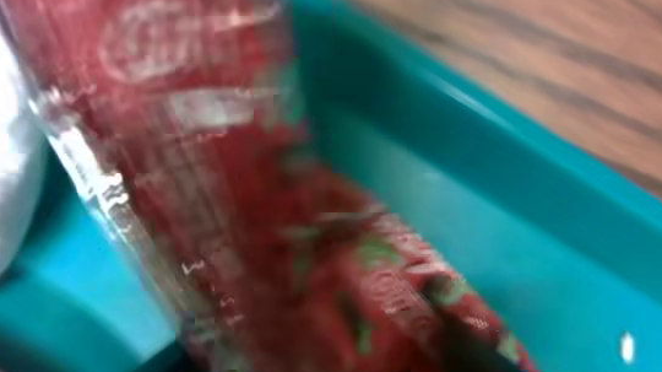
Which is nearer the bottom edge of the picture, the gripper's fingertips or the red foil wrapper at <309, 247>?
The gripper's fingertips
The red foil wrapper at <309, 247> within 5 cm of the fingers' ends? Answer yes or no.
Yes
